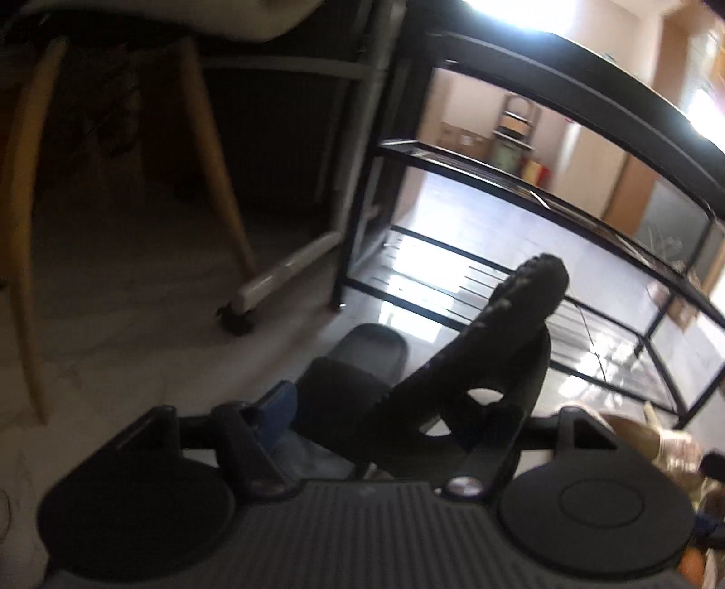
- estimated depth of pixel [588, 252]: 146.6cm
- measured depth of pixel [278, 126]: 53.0cm
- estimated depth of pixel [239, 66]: 46.9cm
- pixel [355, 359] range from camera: 41.4cm
